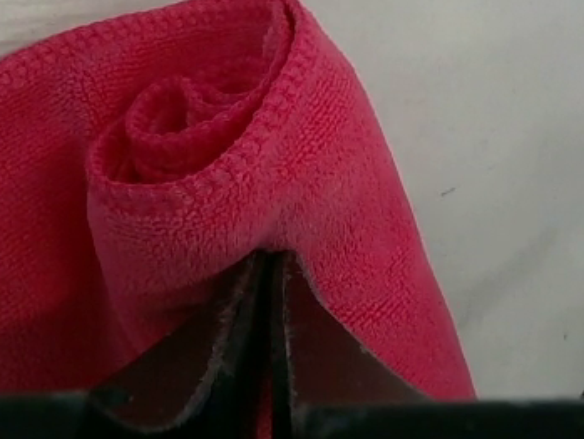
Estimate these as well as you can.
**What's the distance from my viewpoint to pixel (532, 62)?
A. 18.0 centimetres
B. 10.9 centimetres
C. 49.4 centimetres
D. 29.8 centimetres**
D

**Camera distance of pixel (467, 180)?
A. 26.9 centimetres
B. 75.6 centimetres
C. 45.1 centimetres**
A

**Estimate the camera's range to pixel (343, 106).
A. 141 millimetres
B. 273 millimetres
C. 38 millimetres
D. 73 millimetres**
A

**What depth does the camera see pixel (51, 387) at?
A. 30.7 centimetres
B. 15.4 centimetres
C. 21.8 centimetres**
B

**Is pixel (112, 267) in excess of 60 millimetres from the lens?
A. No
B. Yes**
B

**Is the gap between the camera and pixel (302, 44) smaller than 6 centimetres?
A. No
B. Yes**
A

